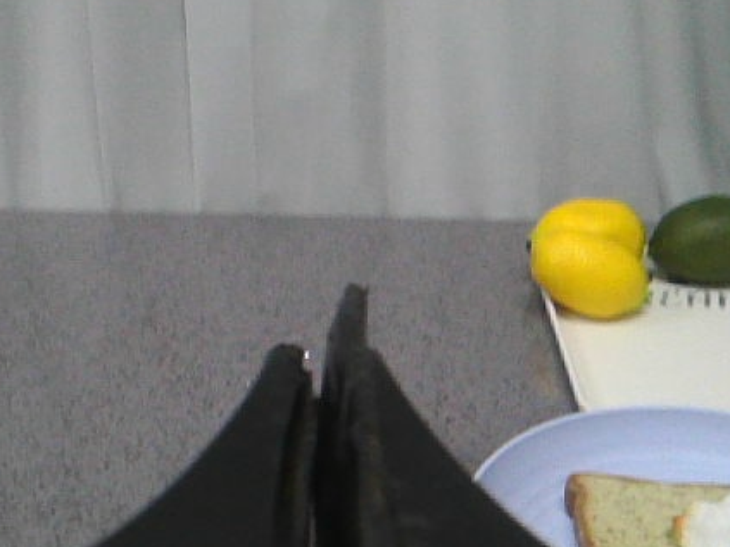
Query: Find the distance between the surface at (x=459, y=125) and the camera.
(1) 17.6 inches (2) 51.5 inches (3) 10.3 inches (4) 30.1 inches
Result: (4) 30.1 inches
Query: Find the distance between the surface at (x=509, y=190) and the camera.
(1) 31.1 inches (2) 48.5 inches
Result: (1) 31.1 inches
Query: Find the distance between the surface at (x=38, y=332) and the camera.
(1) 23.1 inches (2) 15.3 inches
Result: (1) 23.1 inches
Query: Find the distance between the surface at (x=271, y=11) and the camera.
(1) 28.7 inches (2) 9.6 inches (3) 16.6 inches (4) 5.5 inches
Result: (1) 28.7 inches
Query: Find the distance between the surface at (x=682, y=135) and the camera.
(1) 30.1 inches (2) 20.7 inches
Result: (1) 30.1 inches
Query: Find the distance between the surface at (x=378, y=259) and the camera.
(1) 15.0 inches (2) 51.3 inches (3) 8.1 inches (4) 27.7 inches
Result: (4) 27.7 inches
